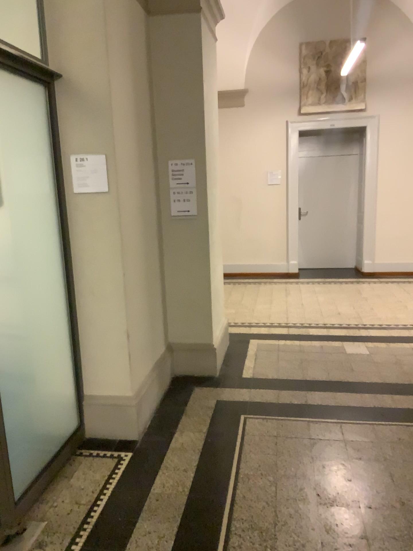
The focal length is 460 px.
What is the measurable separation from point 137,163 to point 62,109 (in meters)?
0.65

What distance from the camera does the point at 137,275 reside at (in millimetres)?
3004

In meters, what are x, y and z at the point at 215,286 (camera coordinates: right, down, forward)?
(0.08, 0.14, 3.80)

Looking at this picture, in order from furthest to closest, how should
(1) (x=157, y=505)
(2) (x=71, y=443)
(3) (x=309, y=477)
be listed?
(2) (x=71, y=443) → (3) (x=309, y=477) → (1) (x=157, y=505)

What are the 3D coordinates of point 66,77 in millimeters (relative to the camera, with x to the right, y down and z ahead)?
(-774, -1068, 2566)

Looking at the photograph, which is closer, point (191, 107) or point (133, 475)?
point (133, 475)

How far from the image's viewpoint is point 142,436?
2.89 metres

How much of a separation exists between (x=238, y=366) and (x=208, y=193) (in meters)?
1.47

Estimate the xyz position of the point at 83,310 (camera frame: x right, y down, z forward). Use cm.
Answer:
(-75, 25, 283)

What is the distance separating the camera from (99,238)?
272 cm

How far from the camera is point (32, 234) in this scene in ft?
7.80

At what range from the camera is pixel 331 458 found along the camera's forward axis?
2.59m

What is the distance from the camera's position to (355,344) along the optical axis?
4344mm

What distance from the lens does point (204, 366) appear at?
12.3 ft

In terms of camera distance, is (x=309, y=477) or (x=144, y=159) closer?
(x=309, y=477)

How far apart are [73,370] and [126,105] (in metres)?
1.62

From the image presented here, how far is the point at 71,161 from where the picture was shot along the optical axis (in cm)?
264

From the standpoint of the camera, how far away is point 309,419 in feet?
9.90

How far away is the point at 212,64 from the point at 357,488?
3254 millimetres

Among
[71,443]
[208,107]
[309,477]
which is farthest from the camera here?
[208,107]

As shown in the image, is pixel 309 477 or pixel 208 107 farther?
pixel 208 107

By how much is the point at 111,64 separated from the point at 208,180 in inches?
55.3

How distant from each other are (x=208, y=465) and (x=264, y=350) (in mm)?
1803
